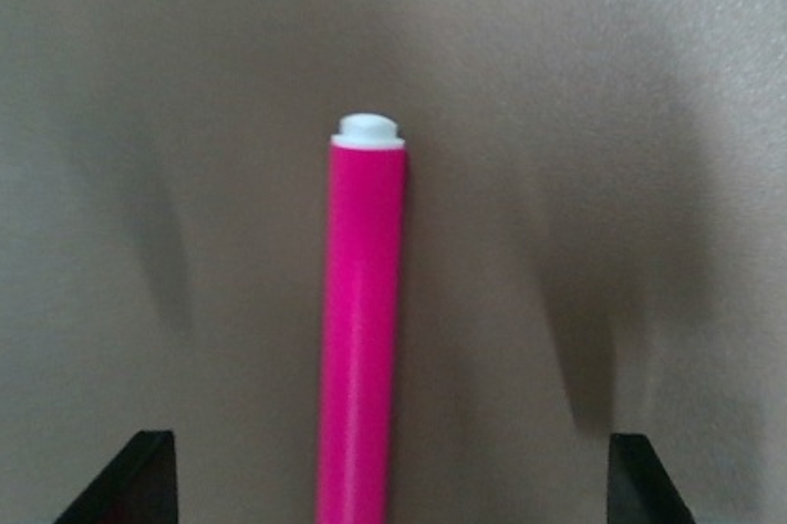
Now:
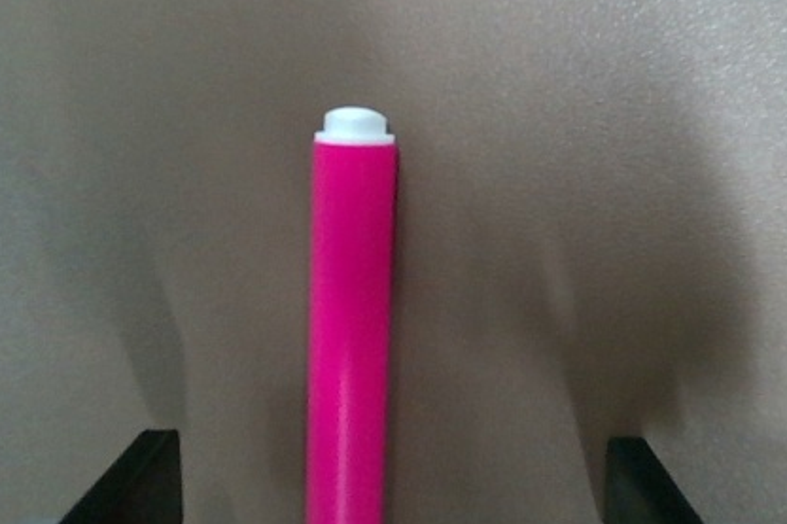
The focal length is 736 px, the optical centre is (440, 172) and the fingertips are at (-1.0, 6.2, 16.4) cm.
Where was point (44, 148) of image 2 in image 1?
[87, 140]
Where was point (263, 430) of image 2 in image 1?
[279, 400]
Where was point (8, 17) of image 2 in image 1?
[56, 21]
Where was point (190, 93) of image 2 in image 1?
[220, 91]
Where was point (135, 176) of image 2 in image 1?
[168, 167]
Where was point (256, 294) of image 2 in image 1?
[275, 275]
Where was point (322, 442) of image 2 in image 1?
[333, 415]
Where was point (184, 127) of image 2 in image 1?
[214, 122]
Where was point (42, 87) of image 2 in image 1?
[86, 85]
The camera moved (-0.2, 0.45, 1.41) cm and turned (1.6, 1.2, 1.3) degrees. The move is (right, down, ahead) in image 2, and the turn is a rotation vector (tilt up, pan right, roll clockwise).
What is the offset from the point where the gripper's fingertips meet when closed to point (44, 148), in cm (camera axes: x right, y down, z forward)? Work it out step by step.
In image 1: (87, 140)
Lens distortion: small
With the camera's turn undone = (87, 140) rotated by (-1.6, -1.2, -1.3) degrees = (68, 169)
Disparity in x = 68 - 44 = 24 px
Pixels from centre = 68 - 440 = -372 px
Depth = (focal length × move right - pixels from centre × move ahead) / disparity = (736 × (-0.2) - (-372) × 1.41) / 24 = (-147.2 - (-524.52)) / 24 = 377.32 / 24 = 15.7 cm
Right of the camera = (x - centre x) × depth / focal length = (44 - 440) × 15.7 / 736 = -8.4 cm
Down from the camera = (y - centre y) × depth / focal length = (148 - 172) × 15.7 / 736 = -0.5 cm
From the fingertips = (right, down, depth) - fingertips = (-8.4, -0.5, 15.7) - (-1.0, 6.2, 16.4) = (-7.4, -6.7, -0.7) cm
Between the fingers? no
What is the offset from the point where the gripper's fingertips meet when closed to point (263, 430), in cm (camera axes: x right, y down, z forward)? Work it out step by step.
In image 1: (279, 400)
Lens distortion: small
With the camera's turn undone = (279, 400) rotated by (-1.6, -1.2, -1.3) degrees = (267, 428)
Disparity in x = 267 - 263 = 4 px, too small to triangulate
Depth by eye ≈ 14.8 cm
Right of the camera = (x - centre x) × depth / focal length = (263 - 440) × 14.8 / 736 = -3.6 cm
Down from the camera = (y - centre y) × depth / focal length = (430 - 172) × 14.8 / 736 = 5.2 cm
From the fingertips = (right, down, depth) - fingertips = (-3.6, 5.2, 14.8) - (-1.0, 6.2, 16.4) = (-2.6, -1.0, -1.6) cm
Between the fingers? maybe
